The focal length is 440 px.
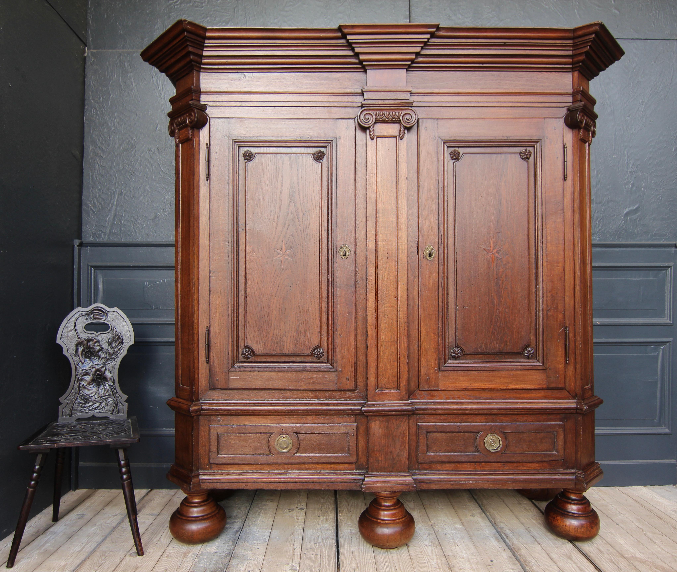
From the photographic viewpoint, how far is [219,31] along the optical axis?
1723 millimetres

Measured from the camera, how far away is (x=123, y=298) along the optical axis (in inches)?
95.8

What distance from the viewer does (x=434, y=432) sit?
1764 millimetres

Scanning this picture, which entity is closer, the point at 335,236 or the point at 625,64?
the point at 335,236

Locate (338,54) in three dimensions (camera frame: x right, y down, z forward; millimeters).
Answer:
(-1, -916, 1759)

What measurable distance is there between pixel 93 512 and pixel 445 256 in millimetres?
2004

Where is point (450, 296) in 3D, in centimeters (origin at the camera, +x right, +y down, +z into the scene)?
(45, 4, 177)

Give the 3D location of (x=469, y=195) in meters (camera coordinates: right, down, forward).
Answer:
(0.53, -0.36, 1.78)

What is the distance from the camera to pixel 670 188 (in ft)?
8.13

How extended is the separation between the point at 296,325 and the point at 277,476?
592 millimetres

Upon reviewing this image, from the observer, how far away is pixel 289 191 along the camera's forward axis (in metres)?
1.78

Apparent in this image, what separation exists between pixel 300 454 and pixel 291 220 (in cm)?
92

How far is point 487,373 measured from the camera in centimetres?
177

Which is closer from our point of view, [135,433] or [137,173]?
[135,433]

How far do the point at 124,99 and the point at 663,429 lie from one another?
3467 mm

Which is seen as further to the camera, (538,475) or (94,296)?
(94,296)

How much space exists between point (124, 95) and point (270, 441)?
2036 mm

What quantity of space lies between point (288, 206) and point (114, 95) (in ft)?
4.78

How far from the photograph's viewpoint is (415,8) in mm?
2514

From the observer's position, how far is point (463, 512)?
2094 mm

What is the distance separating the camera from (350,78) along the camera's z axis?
70.2 inches
